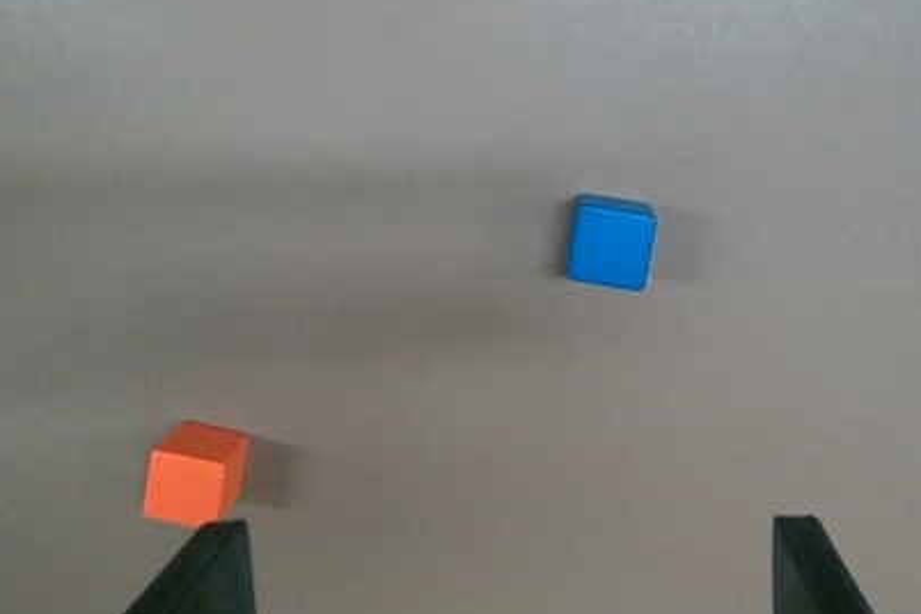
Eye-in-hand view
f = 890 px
Operator: sideways move needed to align with the blue block? Give it in m. Round it.
Robot: About 0.04 meters right, I think.
Operator: How far in the gripper's pointing direction does the blue block lie beyond the fingertips? Give it in m. Round it.
Robot: Looks like 0.40 meters.
